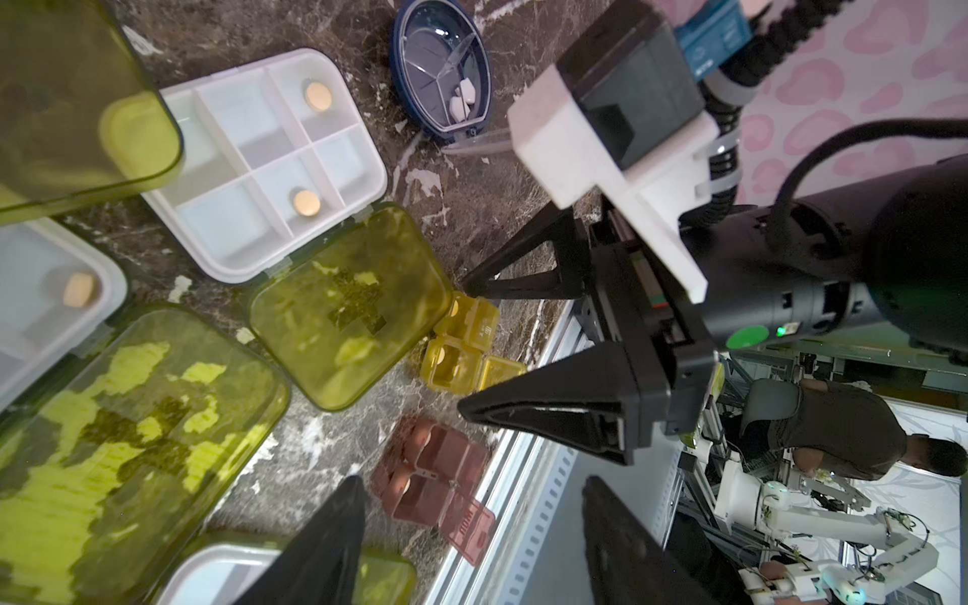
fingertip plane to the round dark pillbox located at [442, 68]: 0.191 meters
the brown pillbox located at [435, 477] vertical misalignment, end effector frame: 0.103 meters down
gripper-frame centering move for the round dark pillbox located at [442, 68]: 0.018 meters to the left, then 0.114 meters up
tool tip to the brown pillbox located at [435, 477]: 0.134 meters
